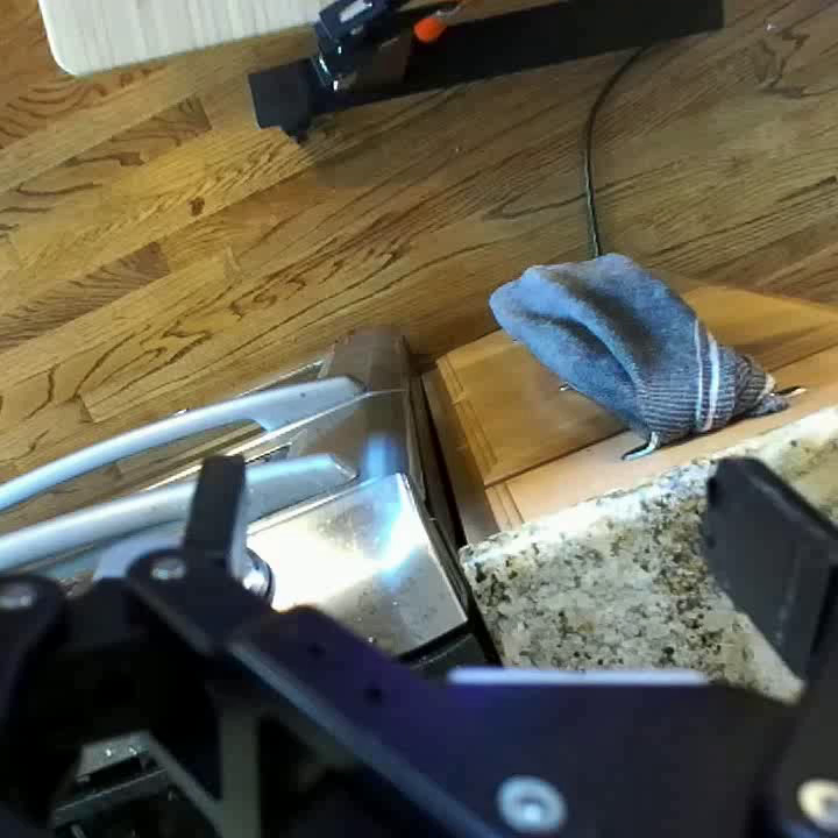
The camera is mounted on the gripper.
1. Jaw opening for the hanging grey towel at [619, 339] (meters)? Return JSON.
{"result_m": 0.10}
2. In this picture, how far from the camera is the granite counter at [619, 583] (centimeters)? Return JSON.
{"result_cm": 50}
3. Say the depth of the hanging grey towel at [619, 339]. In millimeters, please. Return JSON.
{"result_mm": 651}
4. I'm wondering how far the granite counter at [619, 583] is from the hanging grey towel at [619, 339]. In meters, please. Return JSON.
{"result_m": 0.22}
